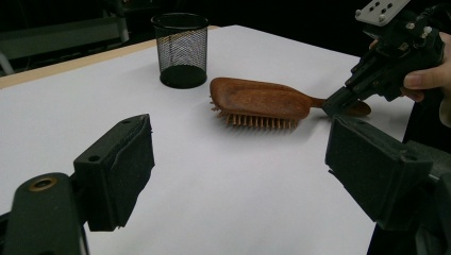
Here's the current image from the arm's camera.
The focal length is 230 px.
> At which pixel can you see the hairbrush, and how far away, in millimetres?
(261, 101), 296 mm
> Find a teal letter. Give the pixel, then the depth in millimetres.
I'd need a view that shows the teal letter, and this one doesn't.
